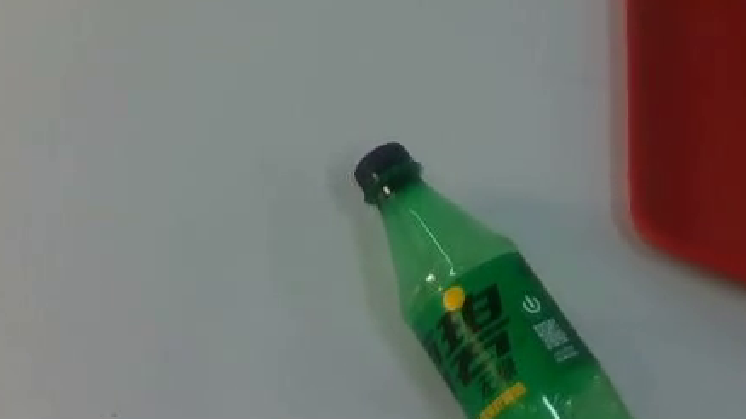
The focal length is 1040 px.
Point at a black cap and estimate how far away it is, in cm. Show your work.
Location: (387, 166)
Endpoints: (359, 184), (410, 153)
Span in pixels = sqrt((410 - 359)^2 + (184 - 153)^2) = 60 px
Physical span: about 2.9 cm
Depth = focal length * physical span / span in pixels = 1040 * 2.9 / 60 = 50.3 cm
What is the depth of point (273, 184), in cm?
52.7
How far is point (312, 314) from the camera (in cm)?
49.1
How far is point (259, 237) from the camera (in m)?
0.510
